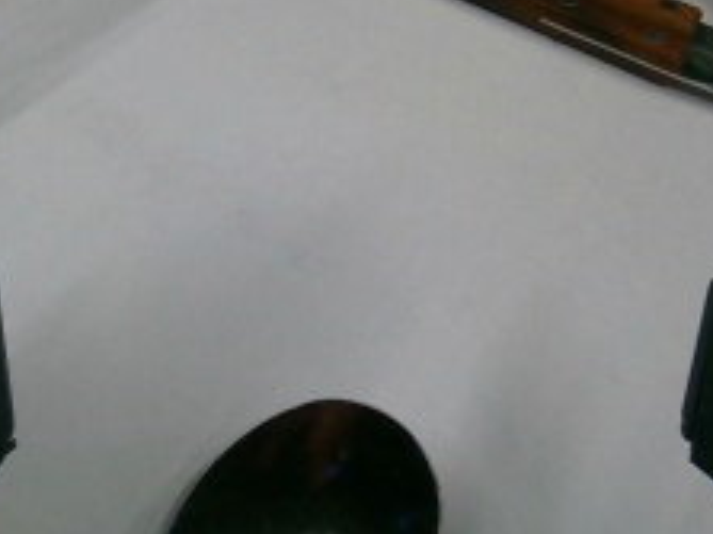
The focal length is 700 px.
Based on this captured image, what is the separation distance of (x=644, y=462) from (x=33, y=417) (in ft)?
0.39

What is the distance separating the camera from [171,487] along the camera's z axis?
12.5cm

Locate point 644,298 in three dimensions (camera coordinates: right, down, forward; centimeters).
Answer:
(6.5, 0.7, 16.5)

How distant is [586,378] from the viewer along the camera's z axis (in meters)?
0.15

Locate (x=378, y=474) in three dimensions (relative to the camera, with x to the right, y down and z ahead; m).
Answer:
(0.003, 0.034, 0.115)

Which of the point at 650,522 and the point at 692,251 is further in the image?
the point at 692,251

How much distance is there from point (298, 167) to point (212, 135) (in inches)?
0.96

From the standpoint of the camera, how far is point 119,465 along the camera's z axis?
0.12 m

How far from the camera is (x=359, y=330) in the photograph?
0.490 ft

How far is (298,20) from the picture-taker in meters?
0.21

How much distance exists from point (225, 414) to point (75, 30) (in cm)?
12.6

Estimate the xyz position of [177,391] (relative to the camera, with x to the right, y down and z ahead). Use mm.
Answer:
(-36, 25, 135)

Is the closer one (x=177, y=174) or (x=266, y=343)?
(x=266, y=343)

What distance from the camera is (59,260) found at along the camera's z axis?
14.8cm

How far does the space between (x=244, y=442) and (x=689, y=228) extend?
0.12 metres

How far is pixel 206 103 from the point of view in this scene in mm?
182

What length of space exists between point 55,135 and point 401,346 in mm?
101

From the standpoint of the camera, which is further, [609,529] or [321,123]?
[321,123]

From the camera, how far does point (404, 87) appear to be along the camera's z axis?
196mm

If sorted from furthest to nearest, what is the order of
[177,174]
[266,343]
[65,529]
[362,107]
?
[362,107], [177,174], [266,343], [65,529]

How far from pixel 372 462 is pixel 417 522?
12mm

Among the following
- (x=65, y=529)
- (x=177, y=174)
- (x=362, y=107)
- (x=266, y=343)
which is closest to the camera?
(x=65, y=529)

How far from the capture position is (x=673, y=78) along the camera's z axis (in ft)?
0.68
